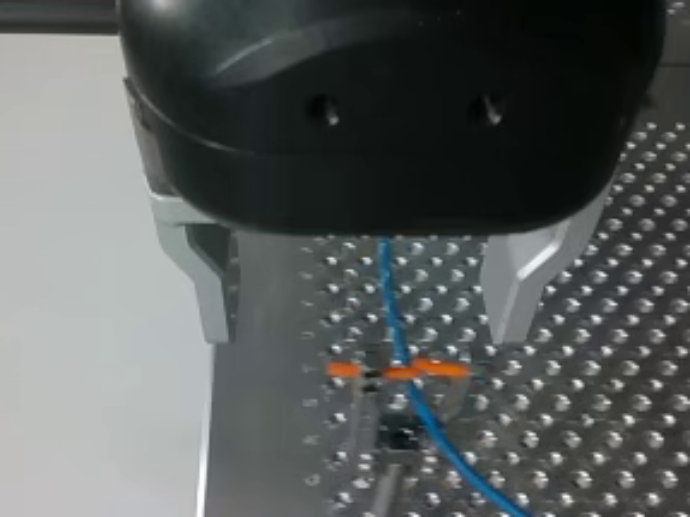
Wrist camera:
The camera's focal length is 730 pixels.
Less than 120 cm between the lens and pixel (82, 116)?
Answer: Yes.
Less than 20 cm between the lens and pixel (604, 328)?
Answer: No.
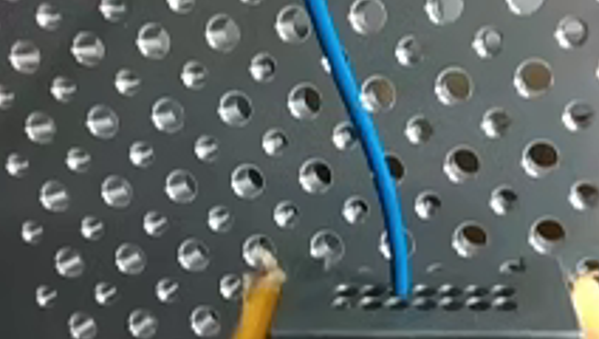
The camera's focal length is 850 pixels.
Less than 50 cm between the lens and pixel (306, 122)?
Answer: Yes.
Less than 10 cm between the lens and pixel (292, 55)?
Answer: No.
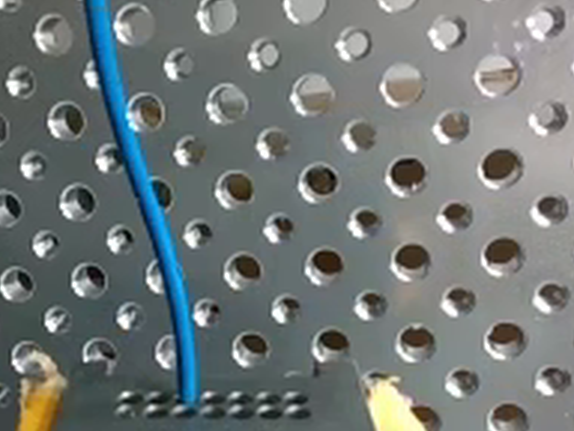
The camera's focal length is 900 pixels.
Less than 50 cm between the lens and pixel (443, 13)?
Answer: Yes.
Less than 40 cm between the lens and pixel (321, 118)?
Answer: Yes.
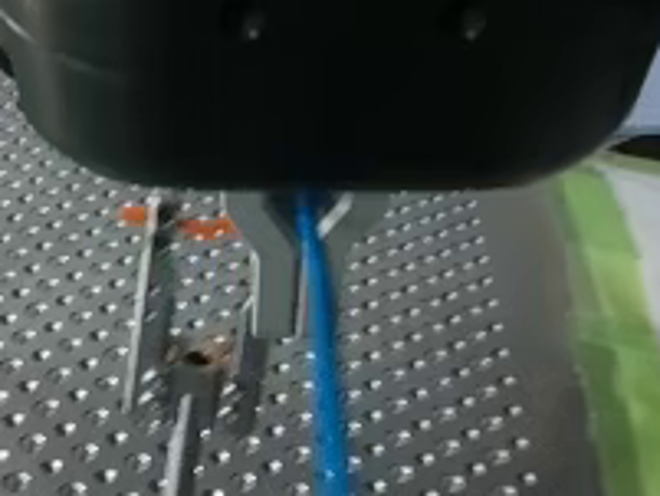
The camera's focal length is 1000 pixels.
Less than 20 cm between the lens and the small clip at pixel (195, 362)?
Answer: No.
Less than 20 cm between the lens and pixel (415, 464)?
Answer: No.
